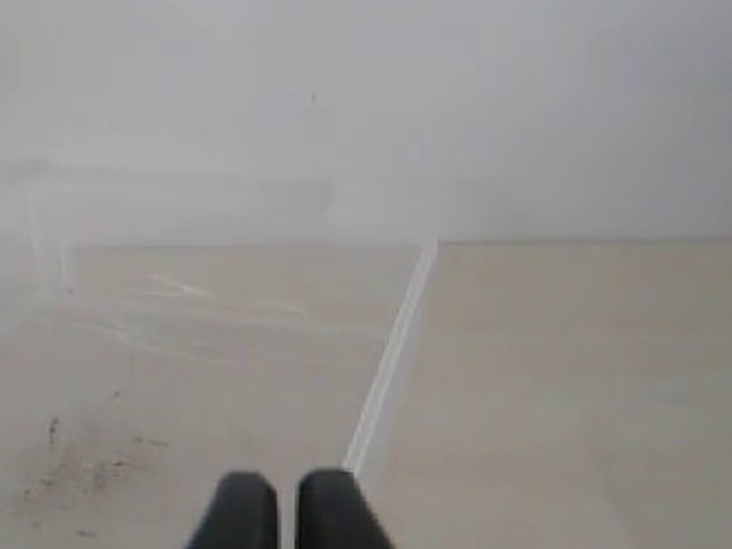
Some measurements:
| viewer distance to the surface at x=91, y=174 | 68 cm. |
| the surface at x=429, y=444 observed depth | 50 cm. |
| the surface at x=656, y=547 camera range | 44 cm. |
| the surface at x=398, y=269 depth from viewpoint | 67 cm. |
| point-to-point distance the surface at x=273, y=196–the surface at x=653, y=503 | 32 cm. |
